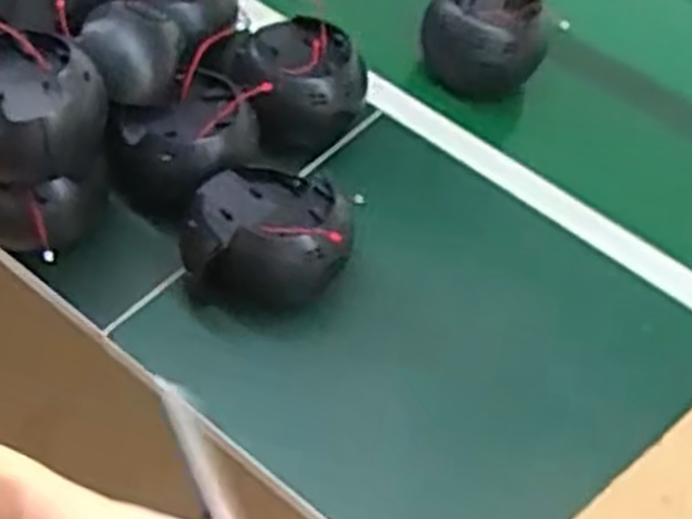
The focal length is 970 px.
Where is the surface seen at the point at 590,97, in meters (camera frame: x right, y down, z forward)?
(0.255, -0.169, 1.067)

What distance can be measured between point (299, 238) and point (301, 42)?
247 millimetres

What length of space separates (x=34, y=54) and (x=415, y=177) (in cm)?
38.9

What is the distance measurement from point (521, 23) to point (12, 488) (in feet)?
2.595

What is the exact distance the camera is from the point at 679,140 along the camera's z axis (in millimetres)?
1069

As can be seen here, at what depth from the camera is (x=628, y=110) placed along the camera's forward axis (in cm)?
106.8

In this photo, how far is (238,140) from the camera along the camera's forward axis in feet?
2.854

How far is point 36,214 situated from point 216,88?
215 millimetres

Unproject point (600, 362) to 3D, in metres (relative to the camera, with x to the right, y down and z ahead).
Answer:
(0.228, 0.095, 0.895)

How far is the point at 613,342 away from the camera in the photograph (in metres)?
0.897

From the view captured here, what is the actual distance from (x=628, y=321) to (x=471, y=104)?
32.2 centimetres

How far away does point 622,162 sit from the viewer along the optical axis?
1.095 metres

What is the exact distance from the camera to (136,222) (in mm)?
886

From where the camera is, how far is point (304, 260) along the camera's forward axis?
2.676 ft

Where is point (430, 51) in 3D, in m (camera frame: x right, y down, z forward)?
(0.088, -0.222, 1.070)

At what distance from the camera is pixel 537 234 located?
0.963 meters

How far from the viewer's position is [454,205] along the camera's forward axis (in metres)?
0.970
